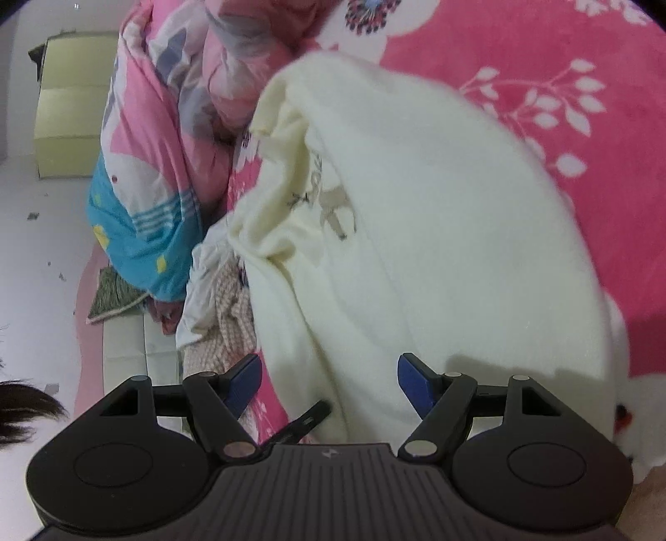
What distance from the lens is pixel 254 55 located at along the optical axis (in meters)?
0.390

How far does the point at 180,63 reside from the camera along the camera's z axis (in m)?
0.516

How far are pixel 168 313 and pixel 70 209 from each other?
1178 millimetres

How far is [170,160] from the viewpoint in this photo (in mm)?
602

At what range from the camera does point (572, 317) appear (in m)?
0.131

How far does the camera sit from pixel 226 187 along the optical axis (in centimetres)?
73.9

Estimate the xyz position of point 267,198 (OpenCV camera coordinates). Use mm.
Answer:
(-88, -121, 408)

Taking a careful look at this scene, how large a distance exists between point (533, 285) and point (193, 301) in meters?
0.634

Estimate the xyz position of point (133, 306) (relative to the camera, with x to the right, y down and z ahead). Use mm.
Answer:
(-860, 85, 1158)

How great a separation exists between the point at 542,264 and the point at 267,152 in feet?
1.178

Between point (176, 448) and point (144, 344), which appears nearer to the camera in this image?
point (176, 448)

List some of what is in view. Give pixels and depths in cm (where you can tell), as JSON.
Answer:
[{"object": "bed", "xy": [562, 63]}, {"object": "quilt", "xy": [167, 125], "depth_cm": 56.7}, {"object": "sweater", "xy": [437, 233]}]

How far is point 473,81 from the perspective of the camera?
183mm

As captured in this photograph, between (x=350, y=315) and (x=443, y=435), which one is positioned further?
(x=350, y=315)

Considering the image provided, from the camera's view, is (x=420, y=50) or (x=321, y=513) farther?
(x=420, y=50)

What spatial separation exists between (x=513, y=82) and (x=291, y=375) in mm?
408

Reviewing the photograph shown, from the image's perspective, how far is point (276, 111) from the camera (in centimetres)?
39.6

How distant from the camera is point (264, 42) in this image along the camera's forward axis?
37.4 cm
